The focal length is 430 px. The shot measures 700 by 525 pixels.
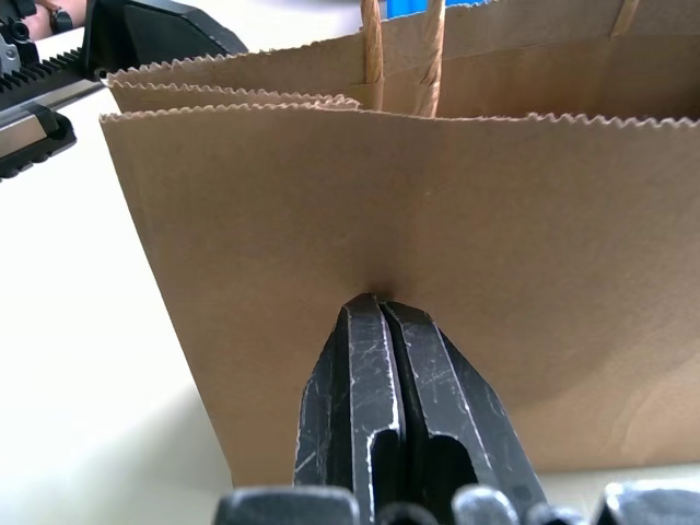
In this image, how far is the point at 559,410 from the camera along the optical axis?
0.410 ft

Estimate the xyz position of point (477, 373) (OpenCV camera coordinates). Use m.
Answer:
(0.021, 0.017, 0.068)

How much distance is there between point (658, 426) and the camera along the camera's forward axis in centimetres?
13.8

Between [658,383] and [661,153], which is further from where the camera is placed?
[658,383]

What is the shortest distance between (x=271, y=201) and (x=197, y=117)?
20 mm

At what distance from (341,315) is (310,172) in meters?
0.028

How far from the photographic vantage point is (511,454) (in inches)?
2.26

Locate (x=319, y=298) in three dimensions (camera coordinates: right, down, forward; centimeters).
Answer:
(-0.6, 0.8, 9.9)

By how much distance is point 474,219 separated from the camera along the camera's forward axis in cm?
8.3

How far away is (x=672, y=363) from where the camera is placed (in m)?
0.113

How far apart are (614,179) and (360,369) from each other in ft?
0.187

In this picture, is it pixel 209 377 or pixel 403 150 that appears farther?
pixel 209 377

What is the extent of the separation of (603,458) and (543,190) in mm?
119

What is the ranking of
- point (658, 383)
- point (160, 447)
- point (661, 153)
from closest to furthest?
point (661, 153) < point (658, 383) < point (160, 447)

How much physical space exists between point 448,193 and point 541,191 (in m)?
0.017

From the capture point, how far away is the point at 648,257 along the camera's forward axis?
0.288 feet

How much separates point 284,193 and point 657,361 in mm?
105

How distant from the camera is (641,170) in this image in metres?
0.076

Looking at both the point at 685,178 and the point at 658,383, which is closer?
the point at 685,178

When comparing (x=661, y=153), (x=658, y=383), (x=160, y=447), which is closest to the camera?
(x=661, y=153)

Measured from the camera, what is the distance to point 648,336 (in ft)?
0.342

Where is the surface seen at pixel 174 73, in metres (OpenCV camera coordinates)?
(-0.039, -0.043, 0.097)

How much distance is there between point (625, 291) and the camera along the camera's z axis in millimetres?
94
